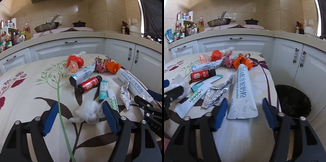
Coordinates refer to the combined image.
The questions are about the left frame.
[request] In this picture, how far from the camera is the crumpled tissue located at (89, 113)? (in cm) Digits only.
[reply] 10.1
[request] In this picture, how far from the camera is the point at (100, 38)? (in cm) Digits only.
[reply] 73.3
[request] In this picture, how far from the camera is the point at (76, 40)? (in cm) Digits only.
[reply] 65.3
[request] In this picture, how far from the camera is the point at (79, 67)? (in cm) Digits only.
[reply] 28.5
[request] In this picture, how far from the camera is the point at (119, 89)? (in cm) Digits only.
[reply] 17.8
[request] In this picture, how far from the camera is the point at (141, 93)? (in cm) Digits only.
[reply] 13.7
